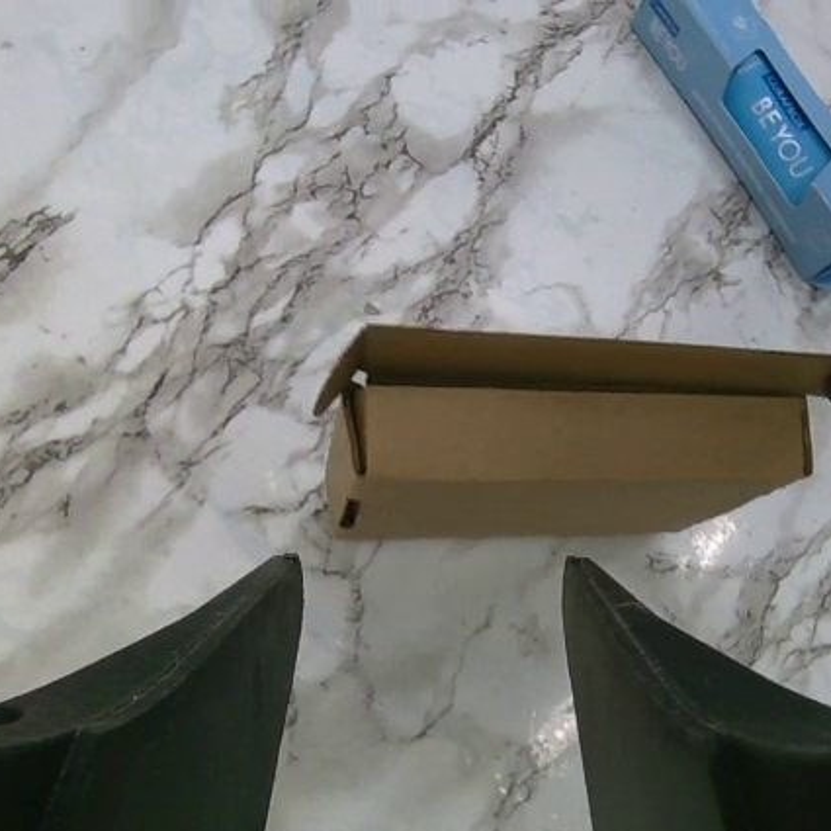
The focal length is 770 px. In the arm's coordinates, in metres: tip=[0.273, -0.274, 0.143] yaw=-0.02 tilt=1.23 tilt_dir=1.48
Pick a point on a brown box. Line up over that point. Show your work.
Brown box: at (575, 460)
Where the gripper would land: (371, 652)
Offset right in the picture ≈ 0.043 m
Offset up in the picture ≈ 0.040 m
Picture right, in the arm's axes = (cos(yaw), sin(yaw)) = (cos(-0.02), sin(-0.02)) = (1.000, -0.020)
Picture up, in the arm's axes = (-sin(yaw), cos(yaw)) = (0.020, 1.000)
Move = offset right × picture right + offset up × picture up = 0.043 × (1.000, -0.020) + 0.040 × (0.020, 1.000) = (0.044, 0.039) m
New position = tip + move = (0.273, -0.274) + (0.044, 0.039) = (0.317, -0.235) m
Distance to move = √(0.044² + 0.039²) = 0.059 m
Lined up before moving (within 0.02 m)? 0.059 ≥ 0.02, so no
